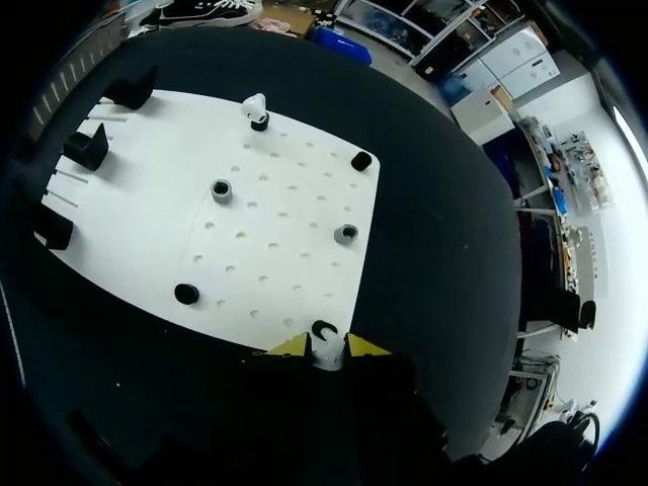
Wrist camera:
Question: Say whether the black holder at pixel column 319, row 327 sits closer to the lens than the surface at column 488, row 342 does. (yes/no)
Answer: yes

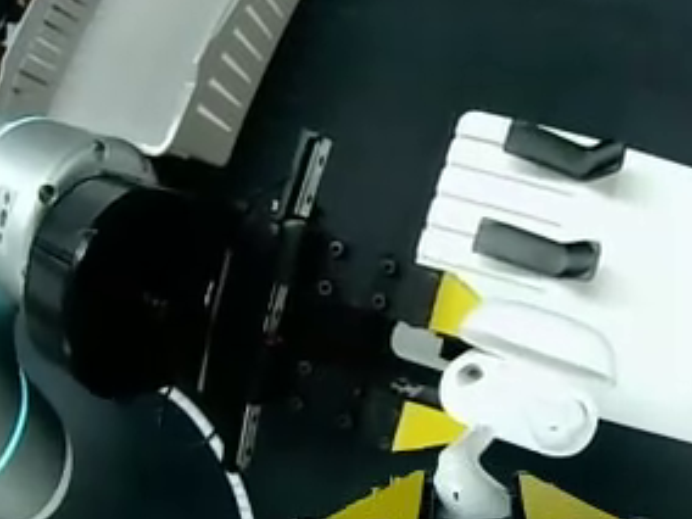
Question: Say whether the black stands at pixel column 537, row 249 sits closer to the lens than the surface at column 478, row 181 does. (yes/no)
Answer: yes

